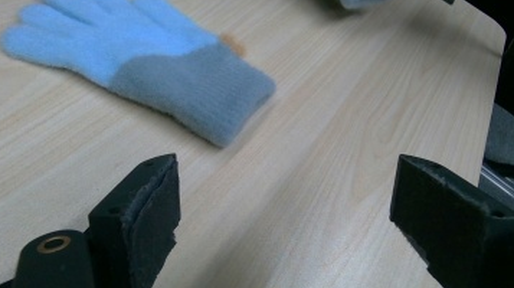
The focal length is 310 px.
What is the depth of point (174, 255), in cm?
12.8
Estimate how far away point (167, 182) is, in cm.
8.7
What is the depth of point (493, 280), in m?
0.07
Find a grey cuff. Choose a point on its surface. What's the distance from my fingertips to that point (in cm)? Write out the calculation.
Where the fingertips would meet: at (285, 175), depth ~ 11.4 cm
Grey cuff: at (202, 85), depth ~ 15.9 cm
Forward = object depth - fingertip depth = 15.9 - 11.4 = 4.5 cm
Right of the fingertips ~ -3.9 cm
Down from the fingertips ~ -4.2 cm
Total distance = sqrt(forward**2 + right**2 + down**2) = sqrt(4.5**2 + (-3.9)**2 + (-4.2)**2) = 7.3 cm
